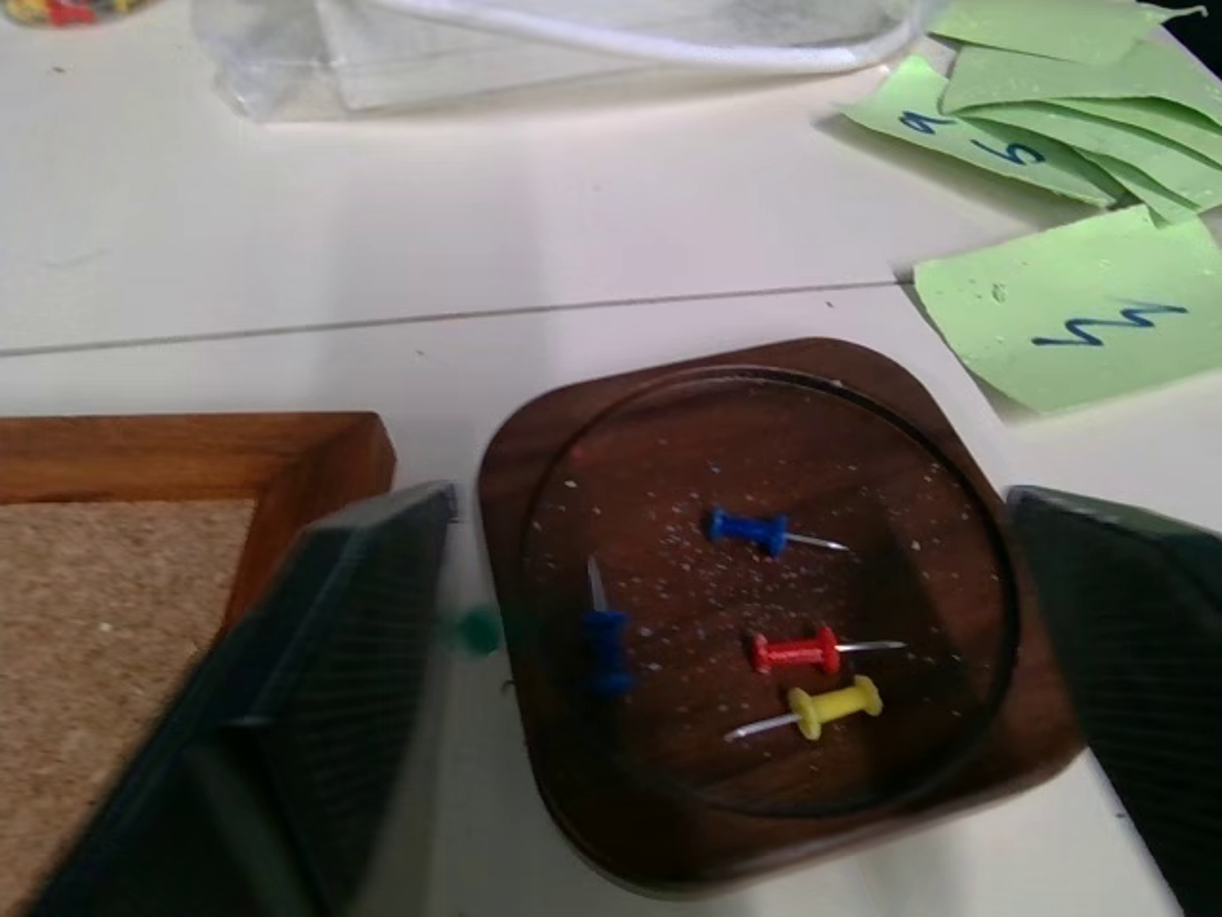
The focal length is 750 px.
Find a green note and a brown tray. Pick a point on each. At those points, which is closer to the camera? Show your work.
Green note: pixel (1100, 306), depth ≈ 18.0 cm
Brown tray: pixel (816, 430), depth ≈ 14.6 cm
Compare the depths: 14.6 < 18.0
Closer: brown tray
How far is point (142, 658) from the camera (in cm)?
11.7
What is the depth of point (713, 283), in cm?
18.4
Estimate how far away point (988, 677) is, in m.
0.12
